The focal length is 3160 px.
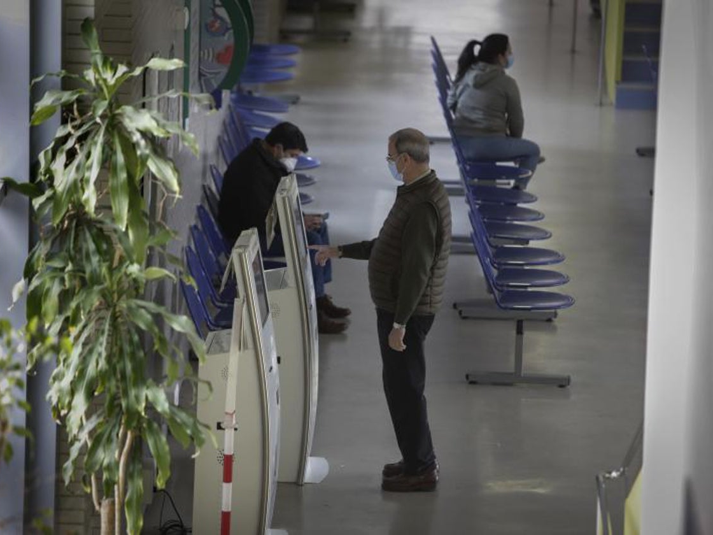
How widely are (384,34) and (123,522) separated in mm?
27004

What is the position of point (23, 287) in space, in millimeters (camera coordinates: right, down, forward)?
(-1055, 63, 9997)

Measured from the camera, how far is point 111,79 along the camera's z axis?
9280 mm

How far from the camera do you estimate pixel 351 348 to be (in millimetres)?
18516

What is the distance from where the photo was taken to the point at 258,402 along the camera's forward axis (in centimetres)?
1236

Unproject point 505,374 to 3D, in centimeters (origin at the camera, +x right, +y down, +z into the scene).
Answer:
(82, 59, 1739)

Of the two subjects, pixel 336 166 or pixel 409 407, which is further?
pixel 336 166

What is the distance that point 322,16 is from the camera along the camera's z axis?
1617 inches

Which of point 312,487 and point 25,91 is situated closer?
point 25,91

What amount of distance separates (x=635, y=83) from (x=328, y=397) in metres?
16.0

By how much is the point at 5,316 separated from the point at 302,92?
865 inches

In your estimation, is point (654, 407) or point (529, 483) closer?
point (654, 407)

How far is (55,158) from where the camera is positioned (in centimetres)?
985

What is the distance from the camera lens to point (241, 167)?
1767 centimetres

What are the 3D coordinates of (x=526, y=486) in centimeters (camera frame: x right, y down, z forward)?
(79, 102, 1468)

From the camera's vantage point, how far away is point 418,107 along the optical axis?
31.4m

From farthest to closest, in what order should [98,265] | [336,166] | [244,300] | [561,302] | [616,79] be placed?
[616,79]
[336,166]
[561,302]
[244,300]
[98,265]

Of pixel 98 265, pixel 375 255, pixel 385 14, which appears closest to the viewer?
pixel 98 265

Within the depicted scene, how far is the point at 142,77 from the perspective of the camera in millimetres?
13599

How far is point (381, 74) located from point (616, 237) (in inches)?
472

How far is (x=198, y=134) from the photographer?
19060mm

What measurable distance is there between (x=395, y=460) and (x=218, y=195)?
5.18 metres

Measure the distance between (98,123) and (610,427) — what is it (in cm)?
718
